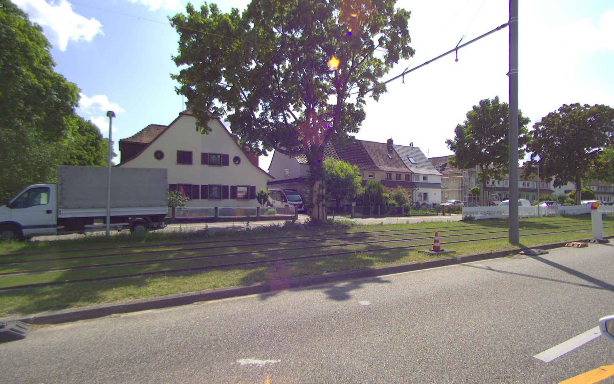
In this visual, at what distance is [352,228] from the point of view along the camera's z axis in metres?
15.7

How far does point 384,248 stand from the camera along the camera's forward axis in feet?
31.0

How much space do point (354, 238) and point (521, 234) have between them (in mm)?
7484

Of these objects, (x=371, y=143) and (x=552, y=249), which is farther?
(x=371, y=143)

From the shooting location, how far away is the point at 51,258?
26.4 feet

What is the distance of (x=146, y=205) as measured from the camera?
13.2 m

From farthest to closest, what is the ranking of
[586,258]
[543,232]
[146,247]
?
1. [543,232]
2. [146,247]
3. [586,258]

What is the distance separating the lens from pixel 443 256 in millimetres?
7970

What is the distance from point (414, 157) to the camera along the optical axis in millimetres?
51128

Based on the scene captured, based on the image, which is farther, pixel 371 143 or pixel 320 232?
pixel 371 143

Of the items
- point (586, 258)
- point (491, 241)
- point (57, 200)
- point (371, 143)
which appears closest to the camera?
point (586, 258)

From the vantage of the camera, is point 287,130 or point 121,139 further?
point 121,139

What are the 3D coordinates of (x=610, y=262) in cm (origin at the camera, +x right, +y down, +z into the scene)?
(729, 157, 761)

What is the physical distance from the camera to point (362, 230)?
49.7 feet

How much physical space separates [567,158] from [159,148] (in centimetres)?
4052

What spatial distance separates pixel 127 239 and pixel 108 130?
3.99 metres

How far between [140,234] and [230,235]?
10.6ft

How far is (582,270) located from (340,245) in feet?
19.8

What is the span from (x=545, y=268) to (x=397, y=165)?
40964mm

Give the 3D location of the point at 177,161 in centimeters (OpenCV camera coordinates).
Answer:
(-1121, -265, 2671)

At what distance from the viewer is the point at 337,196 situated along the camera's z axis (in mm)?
35017

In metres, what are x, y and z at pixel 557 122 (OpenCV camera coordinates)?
(27.86, -7.75, 35.31)

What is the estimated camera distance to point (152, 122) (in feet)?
97.0
